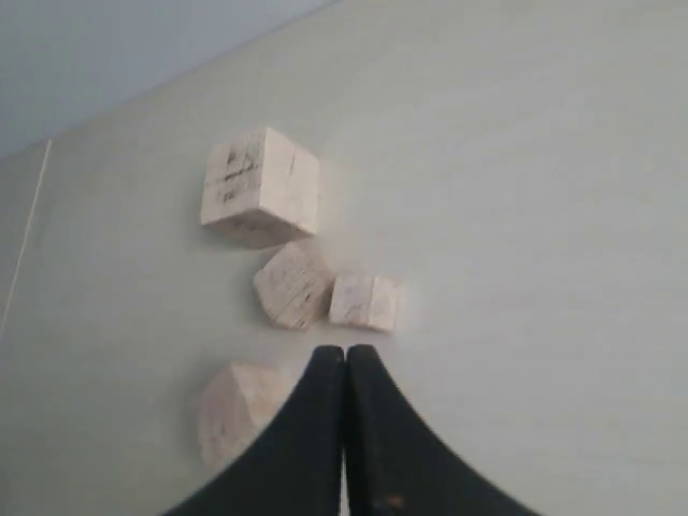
Out of point (621, 339) and point (477, 493), which is closer in? Use a full sentence. Measured from the camera, the closer of point (621, 339) and point (477, 493) is point (477, 493).
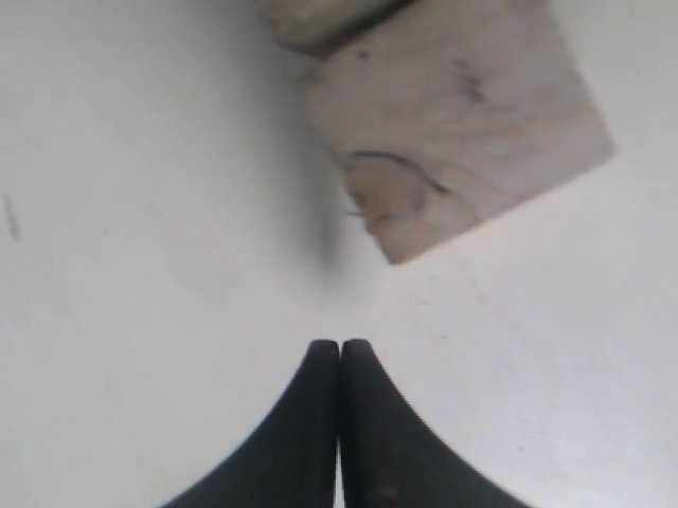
Out of point (391, 151) and point (212, 192), which is closer in? Use a full sentence. Measured from the camera, the closer of point (391, 151) and point (212, 192) is point (391, 151).
